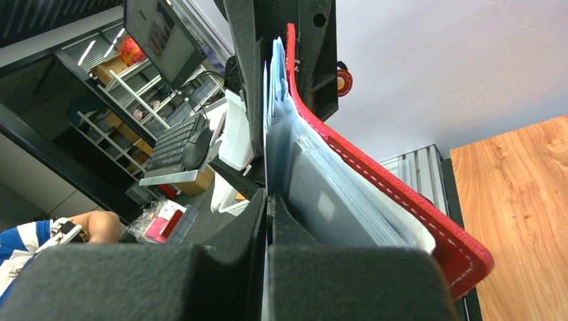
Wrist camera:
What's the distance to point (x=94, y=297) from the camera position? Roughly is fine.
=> roughly 0.03 meters
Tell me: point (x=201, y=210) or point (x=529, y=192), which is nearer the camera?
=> point (x=529, y=192)
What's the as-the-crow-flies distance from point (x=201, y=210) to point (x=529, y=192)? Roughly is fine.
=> roughly 3.66 meters
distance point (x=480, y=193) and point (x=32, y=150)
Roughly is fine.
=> roughly 4.35 meters
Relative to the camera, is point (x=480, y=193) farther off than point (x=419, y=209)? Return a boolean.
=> true
